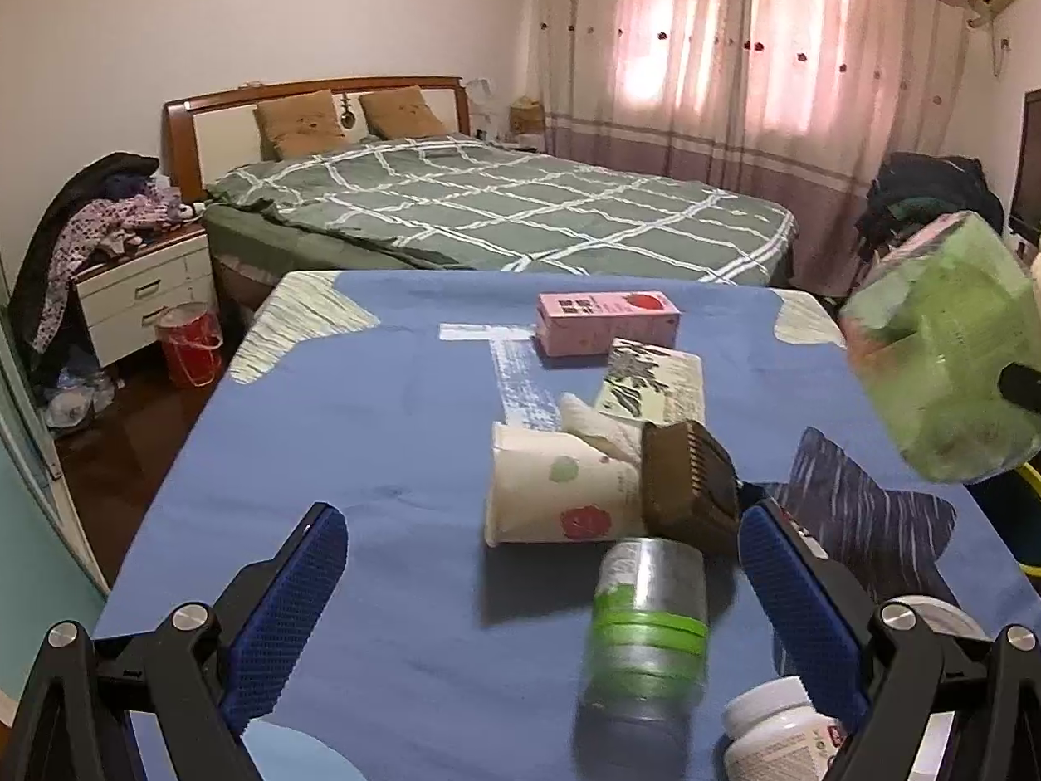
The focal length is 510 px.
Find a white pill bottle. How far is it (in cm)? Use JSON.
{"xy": [779, 749], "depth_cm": 13.4}
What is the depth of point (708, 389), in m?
0.413
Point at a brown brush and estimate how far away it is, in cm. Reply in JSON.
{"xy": [687, 479], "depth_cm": 23.2}
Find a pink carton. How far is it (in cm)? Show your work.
Pixel: (608, 321)
Edges: (535, 327), (679, 323)
Apparent span = sqrt((679 - 535)**2 + (327 - 323)**2) = 144 px
True span ~ 13.1 cm
Depth = focal length * true span / apparent span = 510 * 13.1 / 144 = 46.4 cm
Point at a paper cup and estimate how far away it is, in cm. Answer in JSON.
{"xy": [559, 495], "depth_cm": 23.7}
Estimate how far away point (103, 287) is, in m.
1.332
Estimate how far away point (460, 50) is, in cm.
287.2
